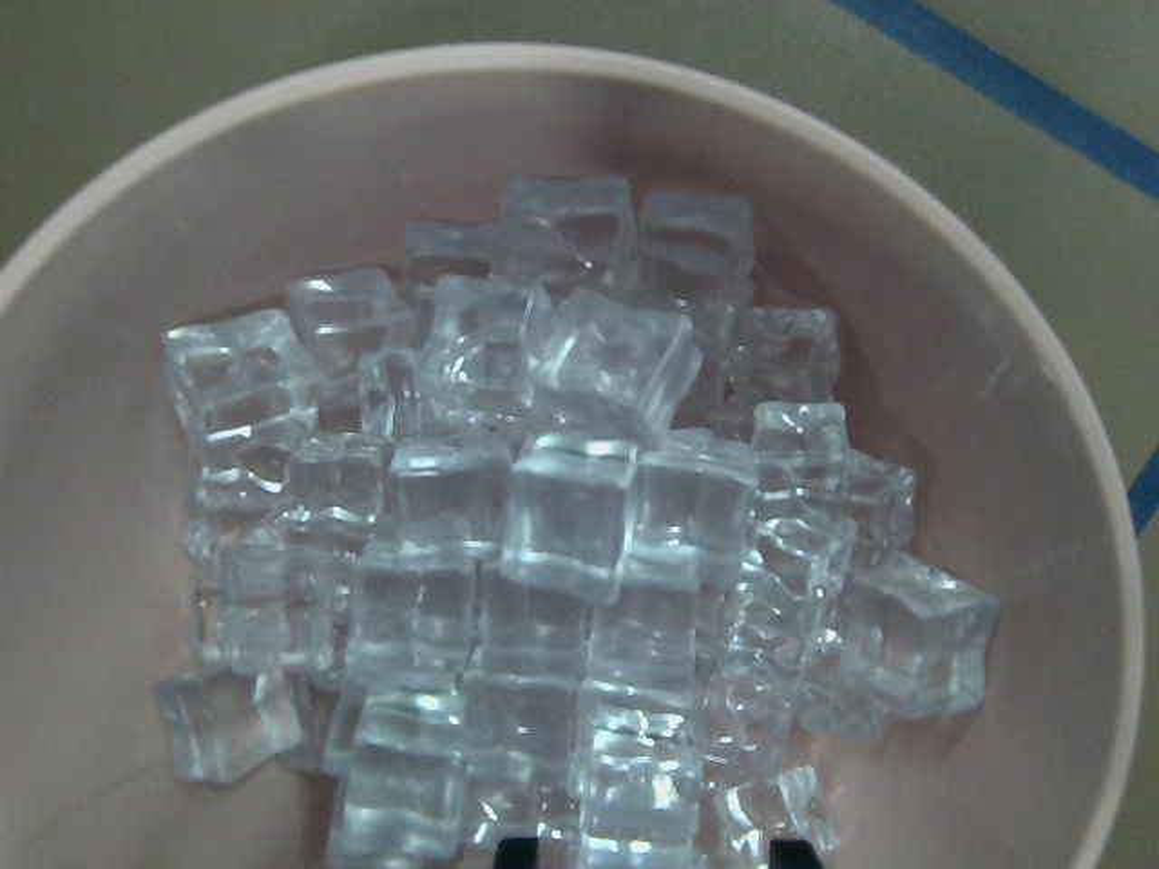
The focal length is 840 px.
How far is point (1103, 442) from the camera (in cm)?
12.7
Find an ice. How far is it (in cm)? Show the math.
Location: (227, 719)
Endpoints: (216, 668), (243, 775)
Span in pixels = √((243 - 216)² + (775 - 668)²) = 110 px
Real span ≈ 2.5 cm
Distance from the camera = focal length × real span / span in pixels = 840 × 2.5 / 110 = 19.1 cm
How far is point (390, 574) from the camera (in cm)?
17.1
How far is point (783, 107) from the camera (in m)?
0.12
